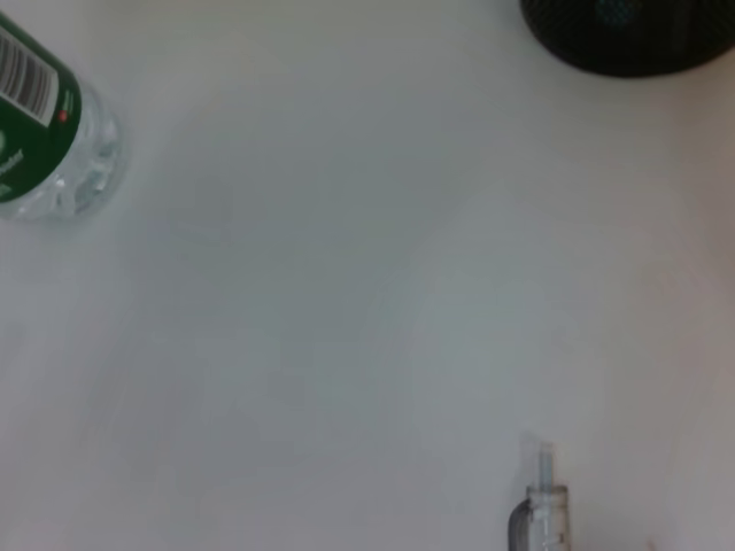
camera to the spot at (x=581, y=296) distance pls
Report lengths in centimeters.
Roughly 20.3 cm.
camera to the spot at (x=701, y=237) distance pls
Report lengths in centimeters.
Roughly 19.9 cm.
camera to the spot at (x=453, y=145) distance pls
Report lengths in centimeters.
Roughly 22.9 cm.
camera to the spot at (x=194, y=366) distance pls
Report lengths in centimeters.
Roughly 23.1 cm.
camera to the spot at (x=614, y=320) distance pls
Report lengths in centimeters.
Roughly 19.9 cm.
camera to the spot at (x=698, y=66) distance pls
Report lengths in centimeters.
Roughly 21.4 cm.
